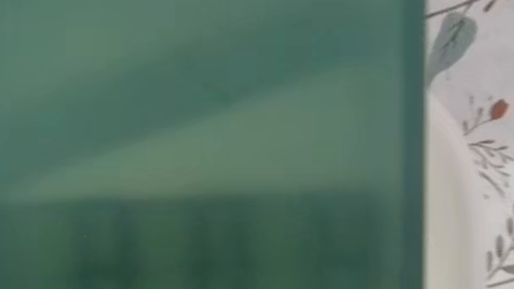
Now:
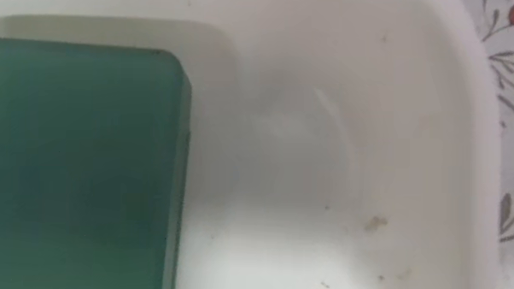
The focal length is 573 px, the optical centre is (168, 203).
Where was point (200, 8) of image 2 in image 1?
hidden
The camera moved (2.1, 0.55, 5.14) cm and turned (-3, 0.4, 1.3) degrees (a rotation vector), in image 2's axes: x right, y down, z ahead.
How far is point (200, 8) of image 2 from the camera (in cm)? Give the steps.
Same point in image 1: hidden, so can't triangulate
Depth ≈ 15.9 cm
